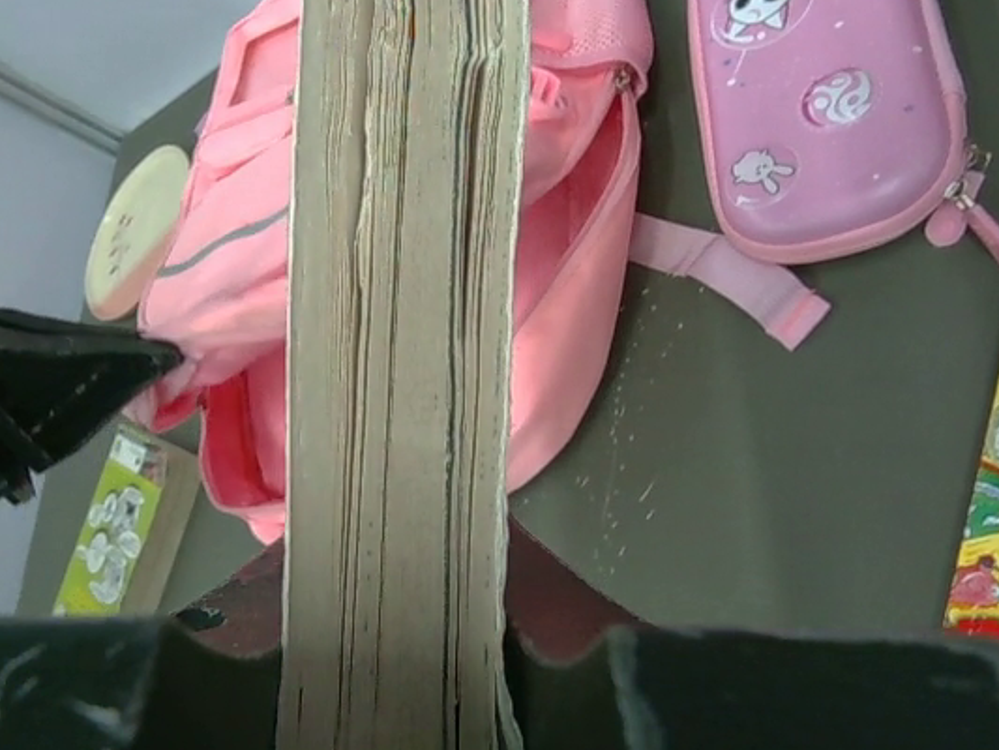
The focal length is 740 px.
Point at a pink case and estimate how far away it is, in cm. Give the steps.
Location: (829, 87)
Endpoints: (696, 95), (964, 95)
Apparent size = 964 − 696 = 268 px
Real size ≈ 11.3 cm
Distance = focal length × real size / apparent size = 740 × 11.3 / 268 = 31.2 cm
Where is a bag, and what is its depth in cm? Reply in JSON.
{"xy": [216, 299], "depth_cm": 36.7}
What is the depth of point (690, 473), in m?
0.35
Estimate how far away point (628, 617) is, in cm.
7.8
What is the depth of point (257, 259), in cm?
39.7
